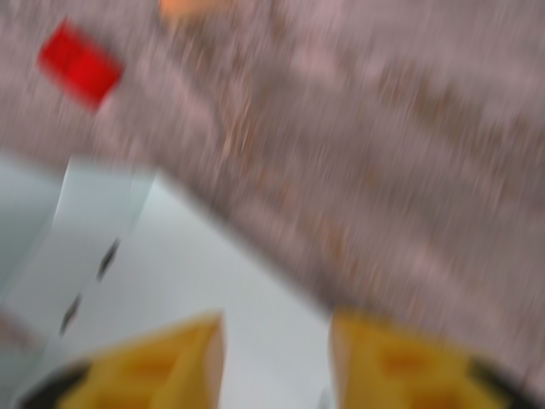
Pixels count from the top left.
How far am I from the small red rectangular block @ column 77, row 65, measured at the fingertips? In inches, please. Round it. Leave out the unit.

9

